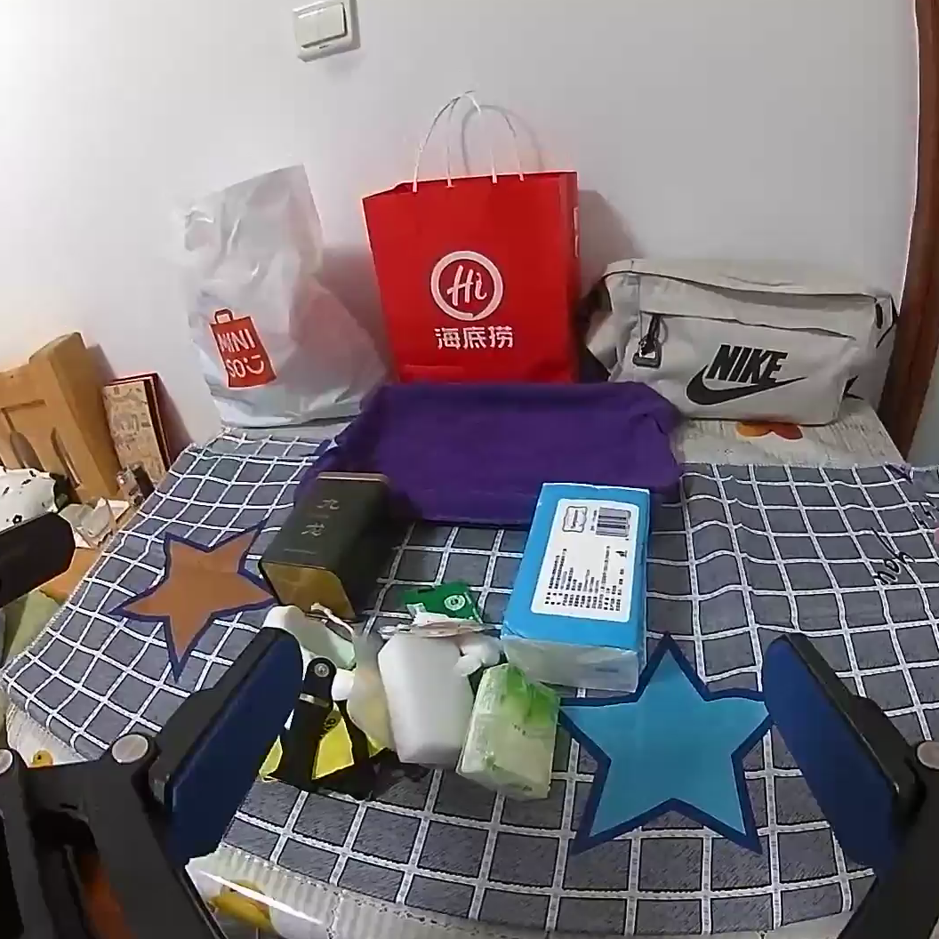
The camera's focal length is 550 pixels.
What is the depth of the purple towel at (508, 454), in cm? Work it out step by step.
Actual size ≈ 35.9 cm
Edges: (321, 454), (673, 454)
Size in pixels = 673 − 321 = 352 px
Distance = focal length × actual size ÷ size in pixels = 550 × 35.9 ÷ 352 = 56.1 cm
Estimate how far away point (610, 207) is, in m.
0.632
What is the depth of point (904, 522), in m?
0.456
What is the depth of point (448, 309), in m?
0.615
